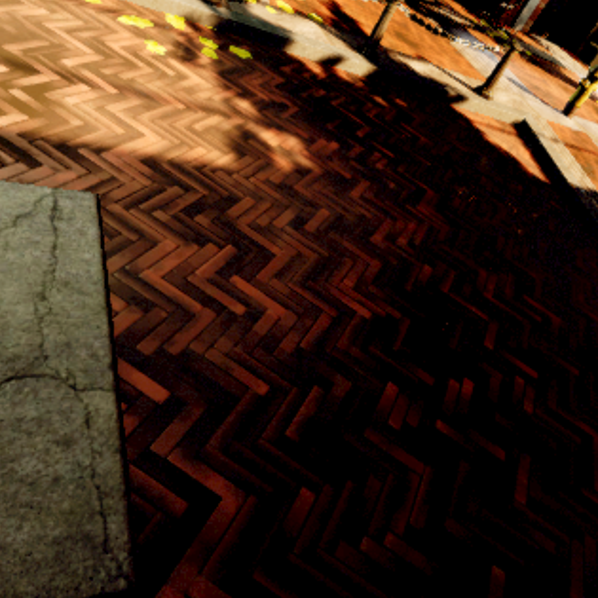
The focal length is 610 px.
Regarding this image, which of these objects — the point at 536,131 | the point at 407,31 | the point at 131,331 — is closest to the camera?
the point at 131,331

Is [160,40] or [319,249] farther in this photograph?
[160,40]

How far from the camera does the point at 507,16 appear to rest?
13.4 m

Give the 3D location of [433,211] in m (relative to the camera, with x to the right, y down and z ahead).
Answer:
(1.18, -0.77, 5.13)

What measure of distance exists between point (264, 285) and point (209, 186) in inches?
34.7

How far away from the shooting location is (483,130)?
23.9 feet

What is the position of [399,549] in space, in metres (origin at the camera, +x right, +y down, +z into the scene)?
(0.46, 1.05, 2.82)

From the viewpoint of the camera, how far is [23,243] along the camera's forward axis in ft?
10.3

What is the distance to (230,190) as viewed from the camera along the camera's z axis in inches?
162

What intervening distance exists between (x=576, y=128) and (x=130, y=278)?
8.20 metres

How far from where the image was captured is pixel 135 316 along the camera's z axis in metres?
3.12

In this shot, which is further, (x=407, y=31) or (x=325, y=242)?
(x=407, y=31)

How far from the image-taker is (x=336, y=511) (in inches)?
111

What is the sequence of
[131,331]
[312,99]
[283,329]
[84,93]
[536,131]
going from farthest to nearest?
[536,131]
[312,99]
[84,93]
[283,329]
[131,331]

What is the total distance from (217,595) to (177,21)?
4.91m

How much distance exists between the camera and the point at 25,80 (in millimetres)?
4039

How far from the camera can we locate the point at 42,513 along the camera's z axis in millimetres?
2389

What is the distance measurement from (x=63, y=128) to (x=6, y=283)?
1.35 m

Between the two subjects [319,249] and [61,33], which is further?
[61,33]

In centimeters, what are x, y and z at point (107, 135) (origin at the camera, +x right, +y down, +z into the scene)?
(-120, -107, 399)

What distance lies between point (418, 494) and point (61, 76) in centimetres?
348

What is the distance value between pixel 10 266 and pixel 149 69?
2.43 m

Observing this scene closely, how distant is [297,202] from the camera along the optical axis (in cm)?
436
